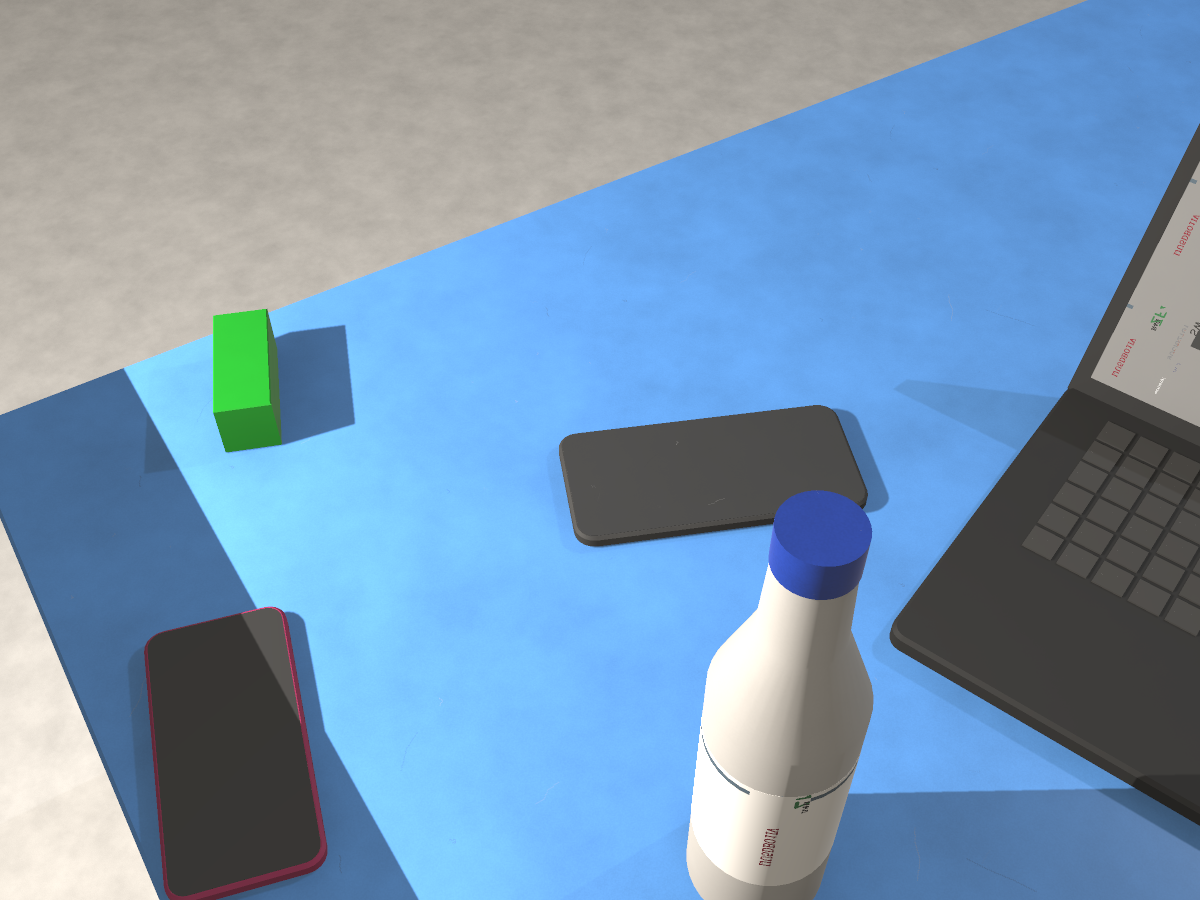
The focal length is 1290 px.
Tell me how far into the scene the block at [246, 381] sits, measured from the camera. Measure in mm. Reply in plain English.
From the viewpoint of this photo, the block at [246, 381] is 719 millimeters away.
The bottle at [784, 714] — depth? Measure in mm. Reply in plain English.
From where the picture was taken, the bottle at [784, 714] is about 436 millimeters away.
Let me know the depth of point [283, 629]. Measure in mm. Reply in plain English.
Seen from the camera, point [283, 629] lies at a depth of 638 millimeters.
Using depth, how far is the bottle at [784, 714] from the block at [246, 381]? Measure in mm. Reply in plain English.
The estimated distance from the block at [246, 381] to the bottle at [784, 714] is 404 millimeters.
